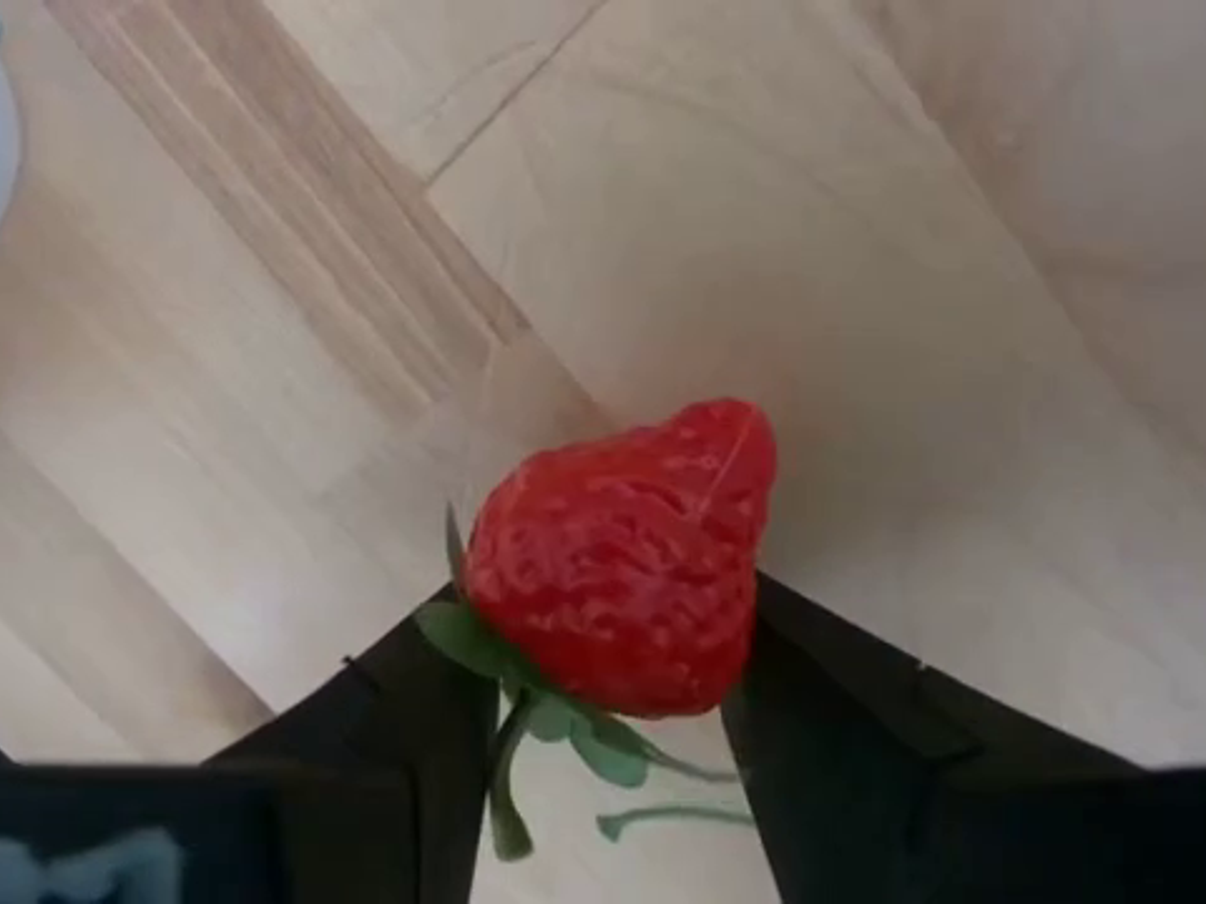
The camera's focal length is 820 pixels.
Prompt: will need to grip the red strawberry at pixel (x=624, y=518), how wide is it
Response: approximately 2.8 cm

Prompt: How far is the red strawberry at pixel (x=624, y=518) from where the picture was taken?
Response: approximately 8.0 cm

